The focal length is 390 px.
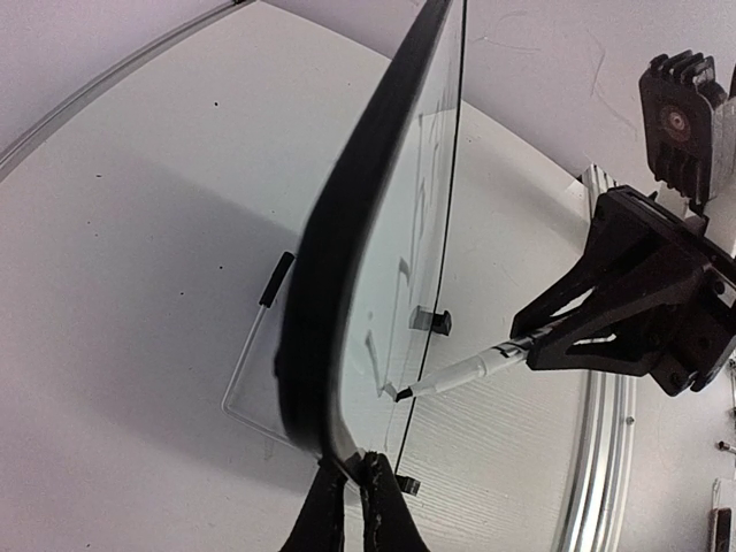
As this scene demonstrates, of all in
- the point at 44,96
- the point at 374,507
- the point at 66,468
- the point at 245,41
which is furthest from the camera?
the point at 245,41

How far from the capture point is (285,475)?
27.1 centimetres

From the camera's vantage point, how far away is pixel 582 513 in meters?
0.321

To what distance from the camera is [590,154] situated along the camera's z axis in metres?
0.623

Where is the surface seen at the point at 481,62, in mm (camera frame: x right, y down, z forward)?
(209, -350, 580)

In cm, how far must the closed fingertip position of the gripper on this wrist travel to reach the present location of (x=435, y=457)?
26.0

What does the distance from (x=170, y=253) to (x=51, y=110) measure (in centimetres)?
28.2

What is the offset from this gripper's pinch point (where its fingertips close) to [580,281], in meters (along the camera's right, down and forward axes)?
(0.091, -0.047, 0.049)

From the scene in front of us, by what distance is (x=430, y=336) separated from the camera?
0.374 meters

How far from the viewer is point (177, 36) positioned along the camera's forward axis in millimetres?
479

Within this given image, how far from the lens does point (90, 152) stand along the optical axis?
34.2 cm

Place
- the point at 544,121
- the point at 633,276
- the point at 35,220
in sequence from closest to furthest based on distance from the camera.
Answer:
the point at 633,276 < the point at 35,220 < the point at 544,121

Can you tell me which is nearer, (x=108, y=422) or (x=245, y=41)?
(x=108, y=422)

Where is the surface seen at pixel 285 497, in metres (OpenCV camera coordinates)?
(-0.056, 0.175, 0.263)

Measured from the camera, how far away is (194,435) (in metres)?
0.263

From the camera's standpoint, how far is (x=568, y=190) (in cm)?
60.5

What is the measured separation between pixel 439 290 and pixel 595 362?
25.9 centimetres

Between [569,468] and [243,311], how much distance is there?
381mm

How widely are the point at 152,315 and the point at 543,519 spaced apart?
42.2cm

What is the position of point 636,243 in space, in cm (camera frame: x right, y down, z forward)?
(12.4, -1.1, 14.4)

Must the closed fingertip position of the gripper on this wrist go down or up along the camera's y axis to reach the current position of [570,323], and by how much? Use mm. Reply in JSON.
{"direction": "up", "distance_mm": 31}

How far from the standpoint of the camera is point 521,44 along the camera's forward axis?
527 millimetres

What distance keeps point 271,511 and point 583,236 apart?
0.572 m

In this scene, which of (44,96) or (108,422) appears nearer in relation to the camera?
(108,422)

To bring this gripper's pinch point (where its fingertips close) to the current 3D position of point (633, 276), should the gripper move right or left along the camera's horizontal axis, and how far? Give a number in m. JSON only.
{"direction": "right", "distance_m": 0.110}

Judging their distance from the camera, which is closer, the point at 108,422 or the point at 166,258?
the point at 108,422

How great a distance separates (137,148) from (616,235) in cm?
43.0
